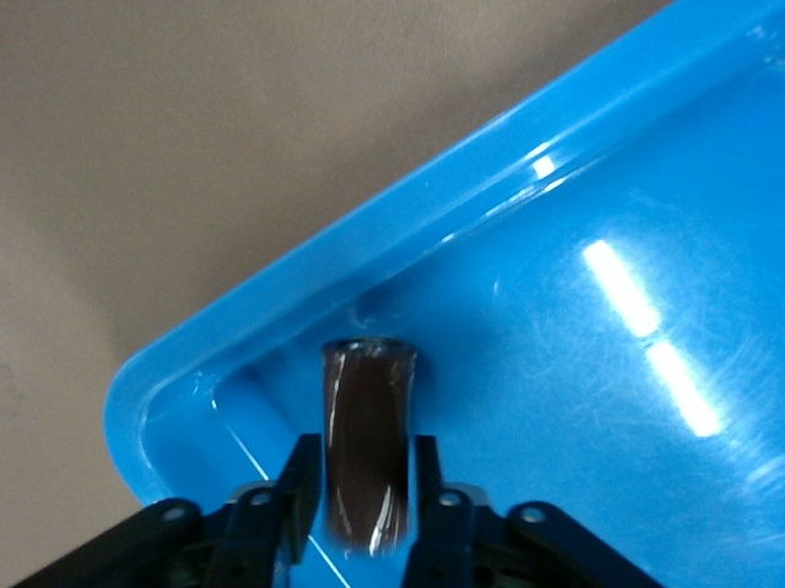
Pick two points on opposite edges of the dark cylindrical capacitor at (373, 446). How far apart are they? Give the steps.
Real size ≈ 2.5 cm
Edges: (325, 444), (407, 448)
Apparent size = sqrt((407 - 325)^2 + (448 - 444)^2) = 82 px
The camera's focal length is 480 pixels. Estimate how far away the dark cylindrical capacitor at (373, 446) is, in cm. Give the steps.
Distance = focal length * real size / apparent size = 480 * 2.5 / 82 = 14.6 cm
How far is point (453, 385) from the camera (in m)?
0.163
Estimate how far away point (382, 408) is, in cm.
14.3
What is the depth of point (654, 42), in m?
0.104
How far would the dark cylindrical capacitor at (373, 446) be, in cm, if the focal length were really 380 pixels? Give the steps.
Distance = focal length * real size / apparent size = 380 * 2.5 / 82 = 11.6 cm
